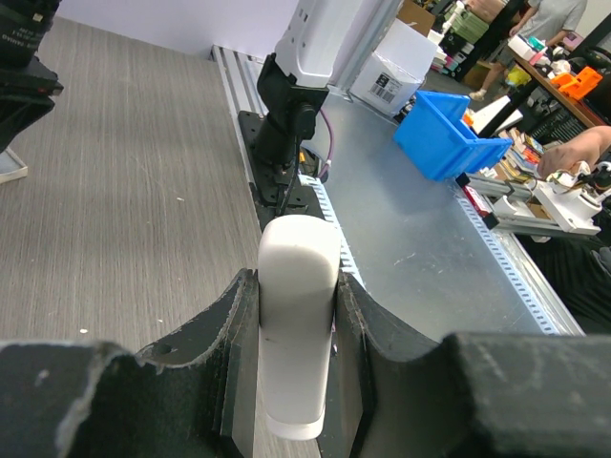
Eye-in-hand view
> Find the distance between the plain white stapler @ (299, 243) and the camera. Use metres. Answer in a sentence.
Along the camera's viewing axis, the plain white stapler @ (299, 243) is 0.12 m out.
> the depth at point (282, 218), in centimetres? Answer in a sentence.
From the viewpoint of this photo, point (282, 218) is 13 cm away.
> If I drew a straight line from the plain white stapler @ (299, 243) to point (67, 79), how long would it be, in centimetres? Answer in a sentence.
The direct distance between the plain white stapler @ (299, 243) and point (67, 79) works out to 52 cm.
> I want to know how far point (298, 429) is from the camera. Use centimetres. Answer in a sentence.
Seen from the camera, point (298, 429) lies at a depth of 18 cm.
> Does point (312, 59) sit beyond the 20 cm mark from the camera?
yes
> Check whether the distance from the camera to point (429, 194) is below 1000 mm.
yes
